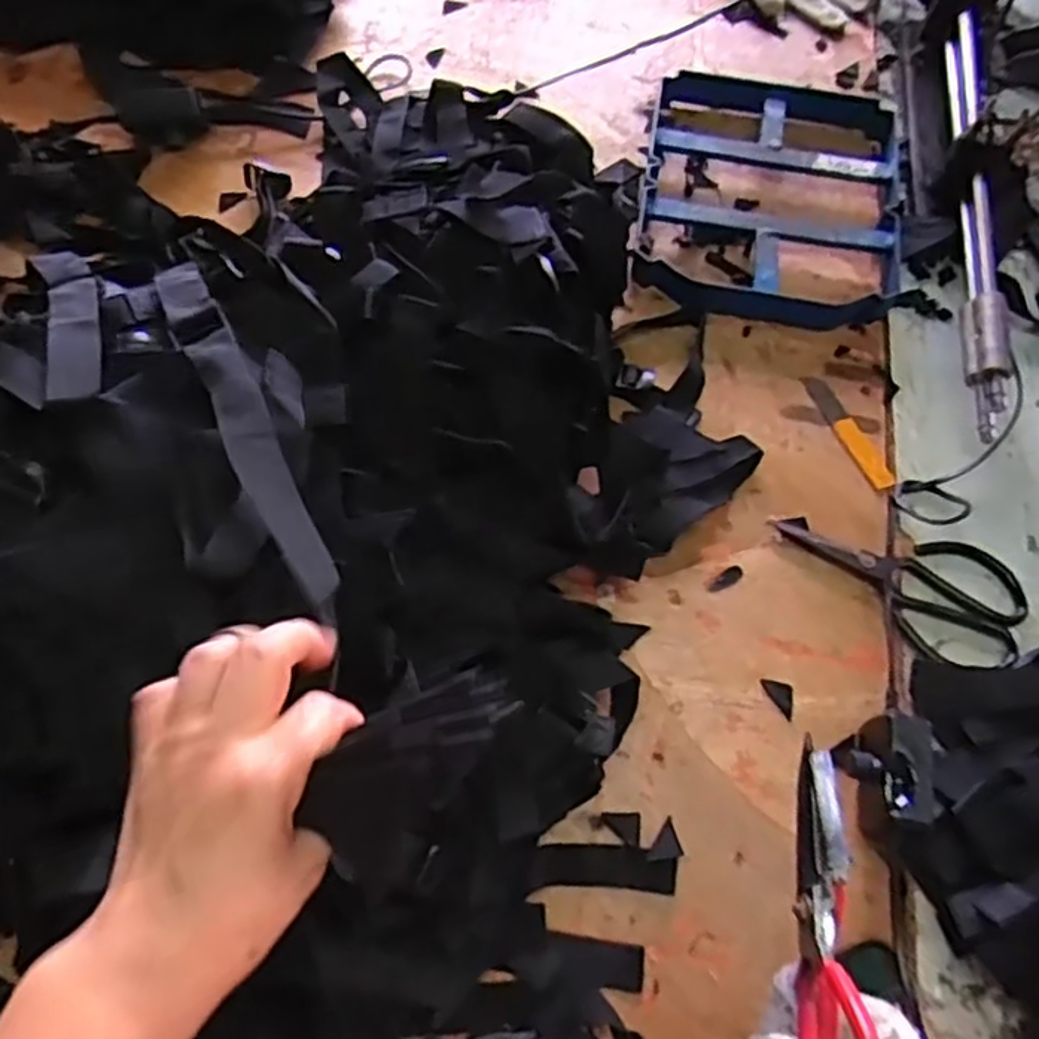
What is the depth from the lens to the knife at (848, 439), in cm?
67.4
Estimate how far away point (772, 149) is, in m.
0.74
